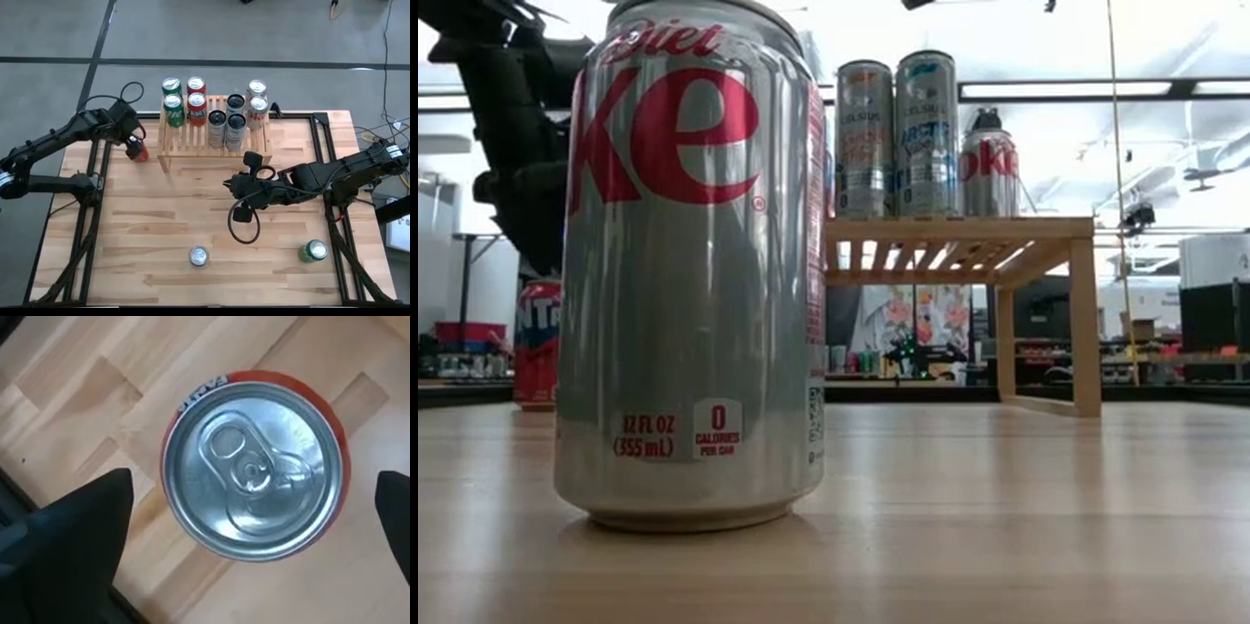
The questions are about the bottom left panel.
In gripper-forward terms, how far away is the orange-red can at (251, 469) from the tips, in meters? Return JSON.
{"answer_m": 0.01}
